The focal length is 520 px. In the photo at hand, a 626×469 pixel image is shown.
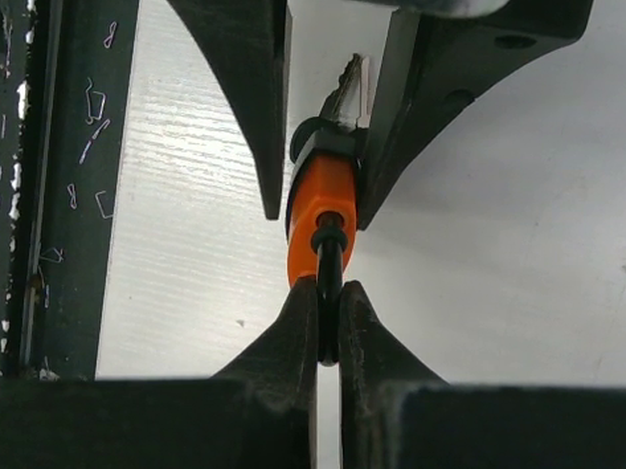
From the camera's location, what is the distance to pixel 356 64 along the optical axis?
222 millimetres

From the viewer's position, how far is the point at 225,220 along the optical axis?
24.1 centimetres

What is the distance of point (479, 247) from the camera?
233mm

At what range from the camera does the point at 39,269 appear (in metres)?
0.271

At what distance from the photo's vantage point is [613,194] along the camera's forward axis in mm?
224

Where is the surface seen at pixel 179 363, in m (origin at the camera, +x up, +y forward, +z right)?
(-0.063, 0.258, -0.066)

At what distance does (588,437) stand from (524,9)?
0.272 feet

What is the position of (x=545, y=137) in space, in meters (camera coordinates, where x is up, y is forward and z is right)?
(0.043, 0.221, 0.102)

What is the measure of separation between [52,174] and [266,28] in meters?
0.194

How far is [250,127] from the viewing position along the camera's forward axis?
148 mm

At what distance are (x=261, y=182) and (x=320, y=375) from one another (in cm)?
10.1

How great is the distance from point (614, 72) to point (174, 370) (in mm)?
244

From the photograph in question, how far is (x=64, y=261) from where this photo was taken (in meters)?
0.269

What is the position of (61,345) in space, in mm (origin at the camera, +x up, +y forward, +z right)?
(-59, 279, -133)

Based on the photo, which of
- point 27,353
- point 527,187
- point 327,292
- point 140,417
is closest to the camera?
point 140,417

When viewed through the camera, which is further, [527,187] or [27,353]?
[27,353]

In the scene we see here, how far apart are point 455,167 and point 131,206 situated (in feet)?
0.490

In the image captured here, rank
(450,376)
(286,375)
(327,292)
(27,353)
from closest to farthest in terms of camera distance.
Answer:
1. (286,375)
2. (327,292)
3. (450,376)
4. (27,353)

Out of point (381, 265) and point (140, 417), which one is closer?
point (140, 417)

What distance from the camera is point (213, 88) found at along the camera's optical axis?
0.230 meters

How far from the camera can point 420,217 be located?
9.18 inches

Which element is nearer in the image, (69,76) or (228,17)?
(228,17)
